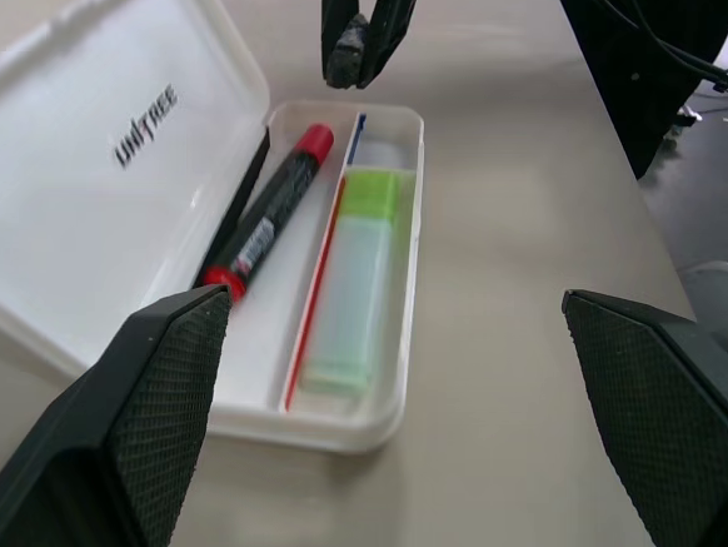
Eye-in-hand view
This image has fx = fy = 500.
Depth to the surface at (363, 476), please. I'd estimate 161 mm.
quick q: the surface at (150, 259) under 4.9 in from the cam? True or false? False.
